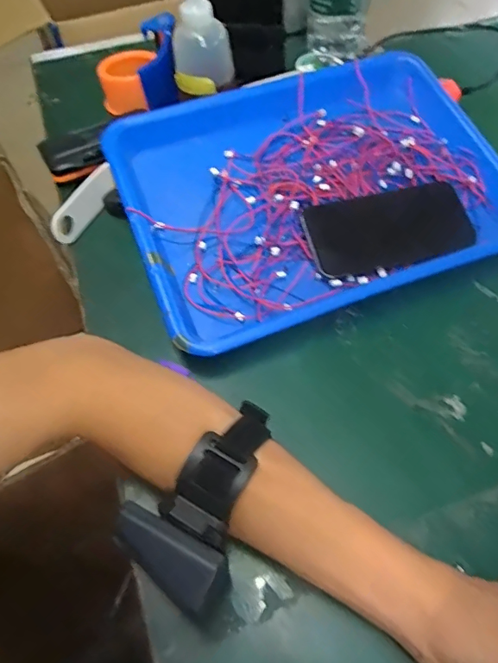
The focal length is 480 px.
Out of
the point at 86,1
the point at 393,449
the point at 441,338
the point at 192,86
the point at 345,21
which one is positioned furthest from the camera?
the point at 86,1

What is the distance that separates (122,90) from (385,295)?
390 mm

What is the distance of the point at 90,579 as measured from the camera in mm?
384

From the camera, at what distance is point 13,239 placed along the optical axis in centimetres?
74.4

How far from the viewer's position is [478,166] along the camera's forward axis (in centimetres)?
44.2

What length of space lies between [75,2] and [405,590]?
3.973 ft

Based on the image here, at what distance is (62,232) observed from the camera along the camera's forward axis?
1.457 ft

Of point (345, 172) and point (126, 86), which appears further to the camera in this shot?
point (126, 86)

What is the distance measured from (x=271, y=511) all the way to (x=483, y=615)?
0.11 meters

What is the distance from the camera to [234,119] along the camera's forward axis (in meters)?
0.47

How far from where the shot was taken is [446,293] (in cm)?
39.5

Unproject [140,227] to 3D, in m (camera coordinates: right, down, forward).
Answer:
(-0.089, -0.086, 0.400)

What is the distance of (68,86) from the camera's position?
64.8cm

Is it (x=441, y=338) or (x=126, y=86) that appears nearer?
(x=441, y=338)

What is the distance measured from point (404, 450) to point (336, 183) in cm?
24.5

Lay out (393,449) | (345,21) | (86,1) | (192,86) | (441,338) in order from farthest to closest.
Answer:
(86,1) → (345,21) → (192,86) → (441,338) → (393,449)

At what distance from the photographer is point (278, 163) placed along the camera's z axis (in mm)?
451

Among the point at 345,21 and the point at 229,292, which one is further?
the point at 345,21

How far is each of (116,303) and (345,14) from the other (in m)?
0.42

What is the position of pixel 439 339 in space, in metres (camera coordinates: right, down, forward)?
(0.149, 0.006, 0.372)

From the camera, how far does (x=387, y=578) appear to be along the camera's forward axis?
0.787 feet

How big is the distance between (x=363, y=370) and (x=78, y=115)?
0.54 meters

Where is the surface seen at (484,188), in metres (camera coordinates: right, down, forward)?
(0.217, -0.132, 0.437)
